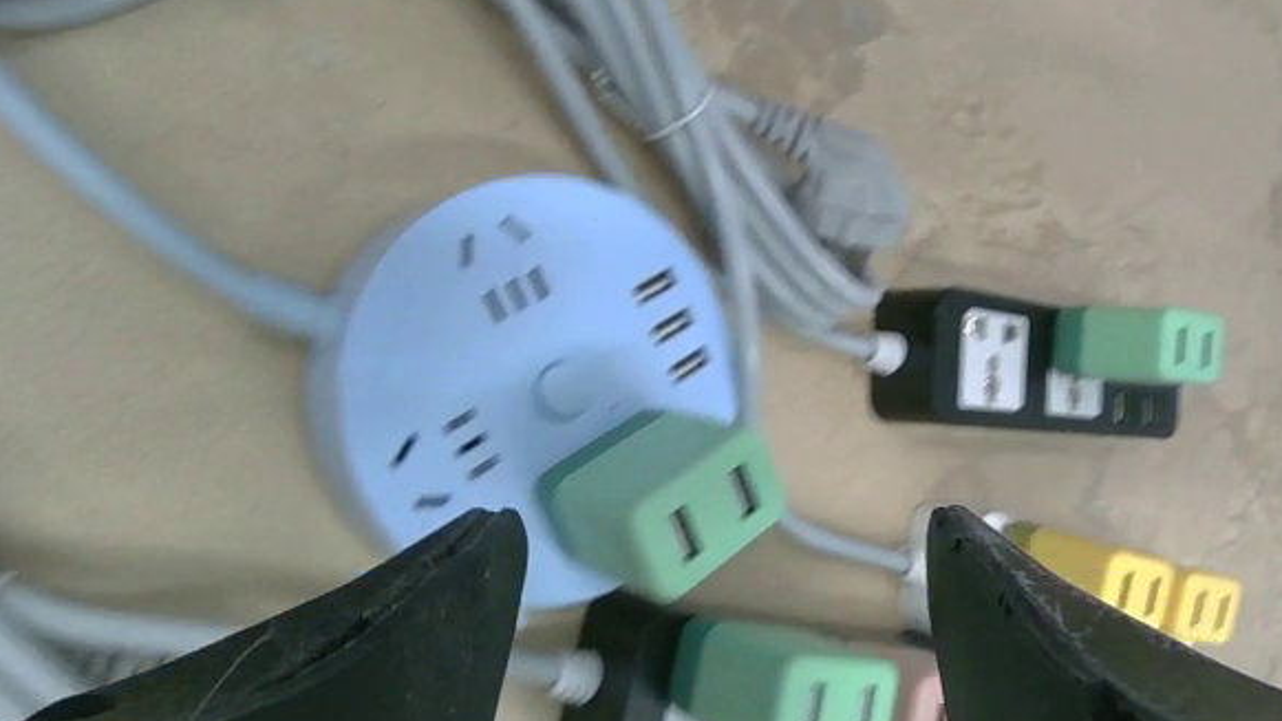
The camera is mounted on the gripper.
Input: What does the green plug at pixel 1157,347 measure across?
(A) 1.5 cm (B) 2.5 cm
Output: (B)
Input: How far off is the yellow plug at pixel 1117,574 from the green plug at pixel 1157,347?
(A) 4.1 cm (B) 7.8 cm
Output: (B)
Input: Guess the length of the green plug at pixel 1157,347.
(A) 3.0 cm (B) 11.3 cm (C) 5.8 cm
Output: (C)
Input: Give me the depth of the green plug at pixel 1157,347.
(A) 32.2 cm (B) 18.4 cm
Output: (A)
